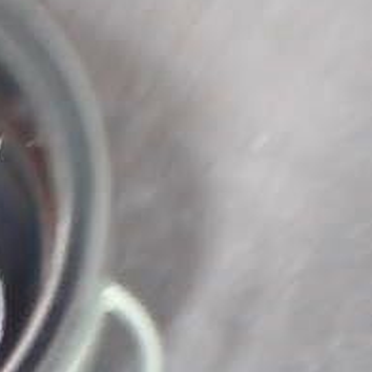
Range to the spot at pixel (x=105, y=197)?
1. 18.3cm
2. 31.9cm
2
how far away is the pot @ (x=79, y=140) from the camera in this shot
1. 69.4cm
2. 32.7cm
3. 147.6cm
2
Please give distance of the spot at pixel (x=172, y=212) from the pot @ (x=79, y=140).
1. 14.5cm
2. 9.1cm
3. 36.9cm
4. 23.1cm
1
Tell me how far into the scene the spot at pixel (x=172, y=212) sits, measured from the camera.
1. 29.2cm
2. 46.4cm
2
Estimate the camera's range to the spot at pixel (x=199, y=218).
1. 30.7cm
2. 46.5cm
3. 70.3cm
2
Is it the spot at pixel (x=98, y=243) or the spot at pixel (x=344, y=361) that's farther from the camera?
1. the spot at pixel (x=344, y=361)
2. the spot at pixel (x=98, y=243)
1
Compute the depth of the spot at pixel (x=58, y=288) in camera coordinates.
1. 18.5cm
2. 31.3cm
2
